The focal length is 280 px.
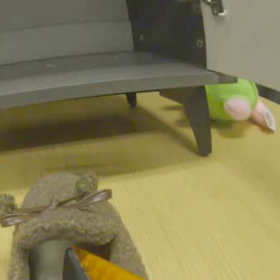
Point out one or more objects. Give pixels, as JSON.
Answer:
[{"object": "pale wood floor", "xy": [258, 219]}]

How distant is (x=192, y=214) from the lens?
27.3 centimetres

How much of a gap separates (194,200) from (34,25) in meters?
0.43

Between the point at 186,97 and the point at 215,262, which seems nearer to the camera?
the point at 215,262

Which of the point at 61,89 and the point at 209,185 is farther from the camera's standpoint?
the point at 209,185

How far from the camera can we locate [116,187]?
0.31m

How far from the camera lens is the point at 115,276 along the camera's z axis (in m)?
0.12

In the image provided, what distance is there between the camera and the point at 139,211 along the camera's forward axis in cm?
27.3

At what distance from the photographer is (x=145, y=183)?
319 millimetres

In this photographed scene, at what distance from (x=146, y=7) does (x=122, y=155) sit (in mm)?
283

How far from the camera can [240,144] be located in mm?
427

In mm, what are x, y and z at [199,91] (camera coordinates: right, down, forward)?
(82, -69, 348)

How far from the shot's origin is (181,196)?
0.30m

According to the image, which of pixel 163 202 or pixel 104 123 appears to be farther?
pixel 104 123

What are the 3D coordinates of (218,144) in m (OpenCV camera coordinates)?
(0.126, 0.005, 0.424)

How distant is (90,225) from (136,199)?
0.14 metres

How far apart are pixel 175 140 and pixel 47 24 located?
0.32m

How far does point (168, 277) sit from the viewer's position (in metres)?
0.20
